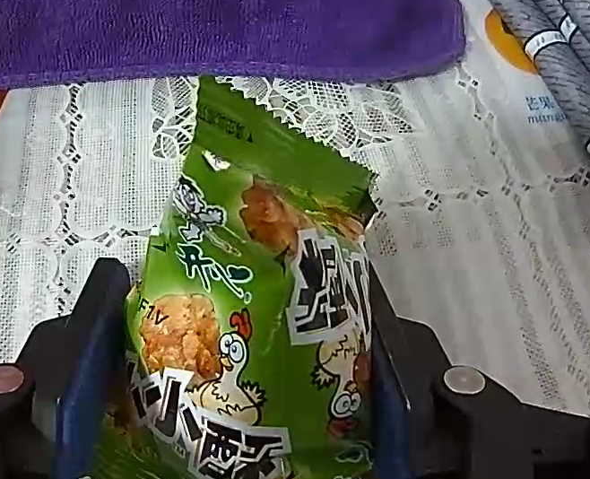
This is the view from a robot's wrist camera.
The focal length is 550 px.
Query: If I'm looking through this camera, how far away is pixel (x=43, y=433), in centimetres?
Result: Approximately 7.3 centimeters.
Query: Estimate the distance from the camera to the green chicken-snack pkt @ (x=259, y=332). Answer in centimetres.
Result: About 8.8 centimeters.
Query: Determine whether pixel (x=92, y=85) is positioned farther from the camera than pixel (x=506, y=431). (Y/N)
Result: Y
Query: Which is nearer in depth, pixel (x=251, y=198) or pixel (x=546, y=209)?
Result: The closer one is pixel (x=251, y=198).
Query: What is the distance between the green chicken-snack pkt @ (x=259, y=332) and pixel (x=92, y=85), measured point to point, in centimetres?
Result: It's about 10.4 centimeters.
Query: Depth to pixel (x=228, y=217), please. Answer in centimetres.
Result: The depth is 9.0 centimeters.
Query: What's the distance from my viewpoint to pixel (x=533, y=460), in centimetres?
Result: It's roughly 7.5 centimeters from the lens.
